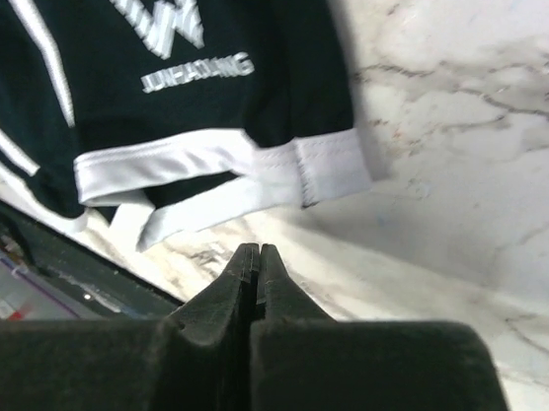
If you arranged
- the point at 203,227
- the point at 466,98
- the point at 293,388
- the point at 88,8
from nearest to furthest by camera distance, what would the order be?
the point at 293,388 → the point at 466,98 → the point at 88,8 → the point at 203,227

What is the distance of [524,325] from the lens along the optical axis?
130 mm

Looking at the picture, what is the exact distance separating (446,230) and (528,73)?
0.05 metres

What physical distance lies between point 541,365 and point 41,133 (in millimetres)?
234

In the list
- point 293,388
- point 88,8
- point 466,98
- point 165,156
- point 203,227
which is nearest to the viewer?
point 293,388

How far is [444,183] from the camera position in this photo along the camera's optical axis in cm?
11.2

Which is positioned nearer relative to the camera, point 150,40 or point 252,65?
point 252,65

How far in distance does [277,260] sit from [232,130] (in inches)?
2.03

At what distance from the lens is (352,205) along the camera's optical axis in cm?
13.6

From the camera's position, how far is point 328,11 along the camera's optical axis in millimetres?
95

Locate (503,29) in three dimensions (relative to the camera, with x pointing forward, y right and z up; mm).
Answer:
(81, 49, 38)

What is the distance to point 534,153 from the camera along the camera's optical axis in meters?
0.09

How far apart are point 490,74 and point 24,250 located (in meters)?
0.46

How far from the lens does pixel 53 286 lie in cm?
45.8

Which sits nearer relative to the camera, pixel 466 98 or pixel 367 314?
pixel 466 98

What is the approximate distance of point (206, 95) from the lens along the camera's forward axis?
5.17 inches

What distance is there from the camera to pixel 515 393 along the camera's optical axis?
6.09 inches

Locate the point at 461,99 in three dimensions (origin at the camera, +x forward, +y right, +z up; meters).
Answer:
(0.095, 0.046, 0.026)

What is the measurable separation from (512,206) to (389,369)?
9.4cm

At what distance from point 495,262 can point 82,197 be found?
0.15m

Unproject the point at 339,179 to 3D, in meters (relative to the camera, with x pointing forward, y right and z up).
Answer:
(0.112, 0.019, 0.007)

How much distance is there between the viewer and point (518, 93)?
87 millimetres

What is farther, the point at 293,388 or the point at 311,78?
the point at 311,78
